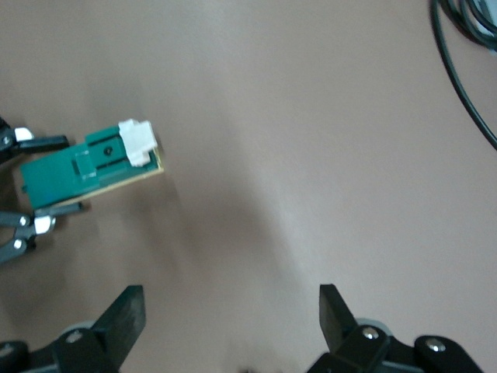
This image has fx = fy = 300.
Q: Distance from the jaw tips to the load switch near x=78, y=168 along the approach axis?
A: Around 12 cm forward.
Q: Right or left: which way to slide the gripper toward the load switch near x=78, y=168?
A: I'm going with left.
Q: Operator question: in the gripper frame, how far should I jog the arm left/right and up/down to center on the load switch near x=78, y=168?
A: Move 14 cm left and 6 cm up.
